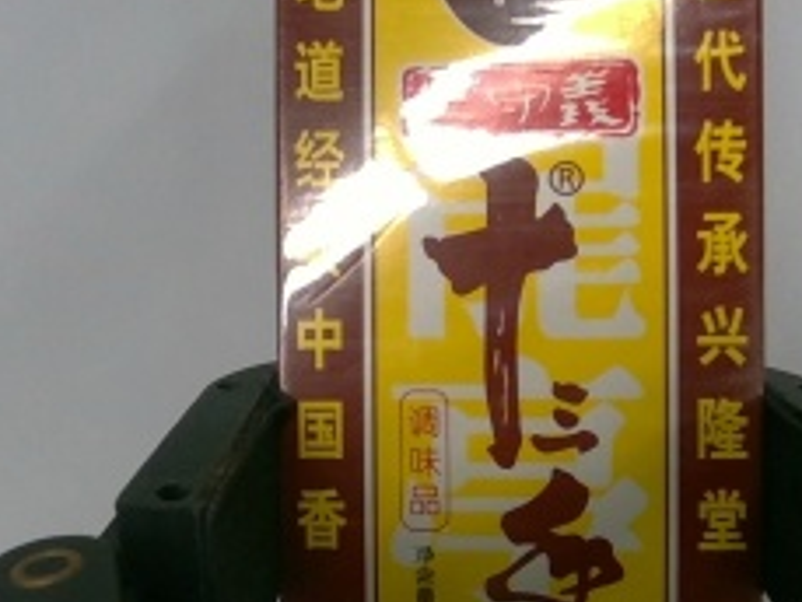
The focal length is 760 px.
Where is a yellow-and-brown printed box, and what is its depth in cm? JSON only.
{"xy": [520, 89], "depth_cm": 8.1}
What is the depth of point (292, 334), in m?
0.08
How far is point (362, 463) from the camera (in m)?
0.08
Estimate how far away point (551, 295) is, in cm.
8.2
